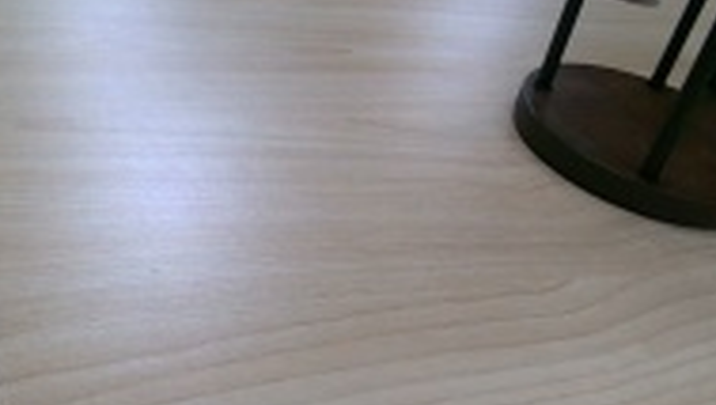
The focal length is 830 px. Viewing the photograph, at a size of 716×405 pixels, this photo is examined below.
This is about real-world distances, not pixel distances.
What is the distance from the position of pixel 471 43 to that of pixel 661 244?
0.511 feet

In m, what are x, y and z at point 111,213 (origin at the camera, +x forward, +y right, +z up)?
(0.227, -0.069, -0.003)

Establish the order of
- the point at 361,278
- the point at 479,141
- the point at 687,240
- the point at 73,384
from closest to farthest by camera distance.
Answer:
the point at 73,384 → the point at 361,278 → the point at 687,240 → the point at 479,141

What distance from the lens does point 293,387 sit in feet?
0.625

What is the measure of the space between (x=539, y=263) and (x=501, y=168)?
56mm

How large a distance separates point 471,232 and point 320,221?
50 mm

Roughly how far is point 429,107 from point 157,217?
0.140 meters

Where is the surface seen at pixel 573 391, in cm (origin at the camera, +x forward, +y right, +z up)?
(21.3, 5.5, -4.9)

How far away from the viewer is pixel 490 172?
0.986ft

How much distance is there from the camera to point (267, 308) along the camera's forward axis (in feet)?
0.691

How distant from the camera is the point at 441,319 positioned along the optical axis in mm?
224

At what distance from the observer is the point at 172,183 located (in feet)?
0.807

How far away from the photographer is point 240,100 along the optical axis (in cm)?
30.0

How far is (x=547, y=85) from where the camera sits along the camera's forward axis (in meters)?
0.344

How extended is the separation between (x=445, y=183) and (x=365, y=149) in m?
0.031

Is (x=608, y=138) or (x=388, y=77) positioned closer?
(x=608, y=138)

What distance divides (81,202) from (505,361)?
0.408 feet

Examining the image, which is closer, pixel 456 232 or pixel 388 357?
pixel 388 357

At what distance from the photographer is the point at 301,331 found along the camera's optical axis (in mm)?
207

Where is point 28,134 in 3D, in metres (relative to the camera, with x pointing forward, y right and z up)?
(0.250, -0.102, 0.021)

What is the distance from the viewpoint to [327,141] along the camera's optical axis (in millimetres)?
291

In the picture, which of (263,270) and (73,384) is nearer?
(73,384)

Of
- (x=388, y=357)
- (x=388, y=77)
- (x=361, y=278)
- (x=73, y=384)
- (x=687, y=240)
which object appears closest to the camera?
(x=73, y=384)
